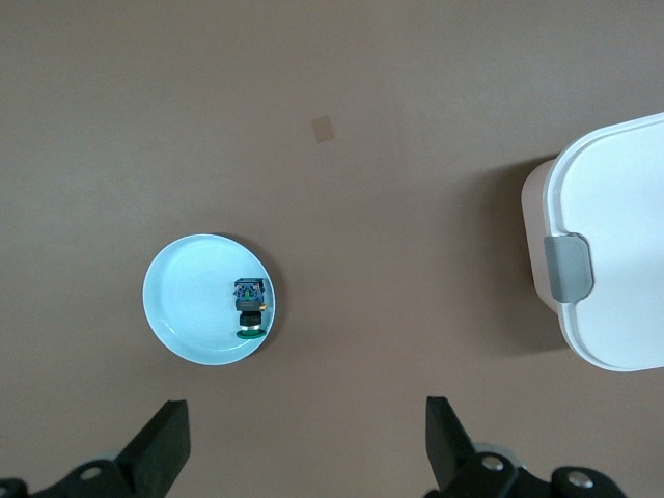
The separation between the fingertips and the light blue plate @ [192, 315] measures 0.446 m.
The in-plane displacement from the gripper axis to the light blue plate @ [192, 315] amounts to 0.192 m left and 0.061 m down.
